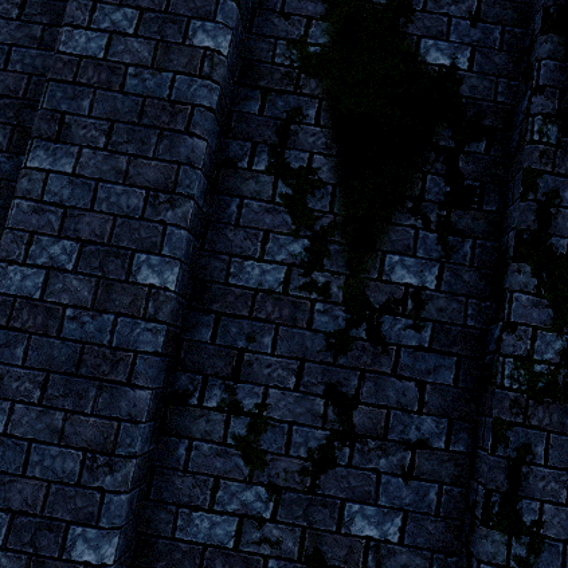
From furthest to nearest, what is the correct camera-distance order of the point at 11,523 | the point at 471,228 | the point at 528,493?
the point at 471,228
the point at 11,523
the point at 528,493

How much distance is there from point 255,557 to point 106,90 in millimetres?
2901

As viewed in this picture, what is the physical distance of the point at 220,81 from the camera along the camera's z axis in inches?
110

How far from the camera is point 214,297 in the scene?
9.07 feet

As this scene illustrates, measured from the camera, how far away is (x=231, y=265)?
2801 mm

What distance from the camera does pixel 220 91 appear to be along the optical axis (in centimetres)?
283

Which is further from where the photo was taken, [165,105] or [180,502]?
[165,105]

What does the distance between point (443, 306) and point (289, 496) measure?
1498 mm

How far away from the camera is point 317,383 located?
2.60 metres

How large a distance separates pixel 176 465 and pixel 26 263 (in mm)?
1436

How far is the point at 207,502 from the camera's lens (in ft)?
8.20

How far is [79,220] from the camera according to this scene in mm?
2626

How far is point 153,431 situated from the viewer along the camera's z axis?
100 inches

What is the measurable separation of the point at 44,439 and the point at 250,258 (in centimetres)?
152

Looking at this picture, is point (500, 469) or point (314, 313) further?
point (314, 313)

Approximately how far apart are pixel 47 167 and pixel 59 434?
1.52 meters

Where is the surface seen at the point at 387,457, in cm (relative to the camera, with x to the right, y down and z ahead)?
(63, 105, 247)

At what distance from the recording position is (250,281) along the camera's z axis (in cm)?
277

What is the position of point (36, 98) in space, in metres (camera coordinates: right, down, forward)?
(-1.61, -1.20, 3.15)

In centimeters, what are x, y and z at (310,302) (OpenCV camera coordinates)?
(18, 13, 271)

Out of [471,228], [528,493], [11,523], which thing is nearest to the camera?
[528,493]

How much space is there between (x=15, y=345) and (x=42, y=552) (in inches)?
43.3

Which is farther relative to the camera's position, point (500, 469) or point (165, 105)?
point (165, 105)
